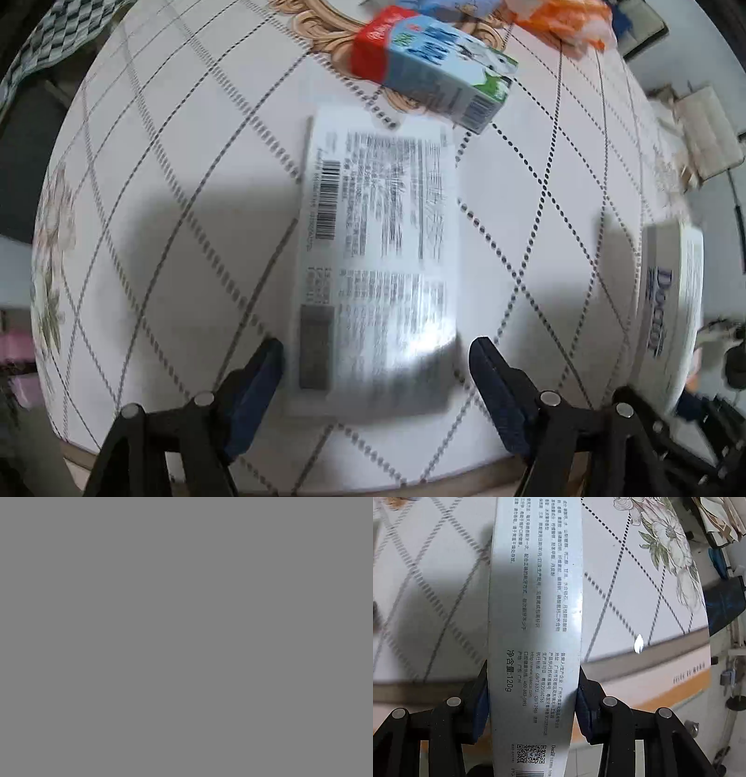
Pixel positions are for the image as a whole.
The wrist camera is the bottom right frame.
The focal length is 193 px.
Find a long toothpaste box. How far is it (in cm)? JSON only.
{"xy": [536, 622], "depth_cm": 8.8}
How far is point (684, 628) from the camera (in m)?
0.16
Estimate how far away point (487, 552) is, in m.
0.16
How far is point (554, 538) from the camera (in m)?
0.09
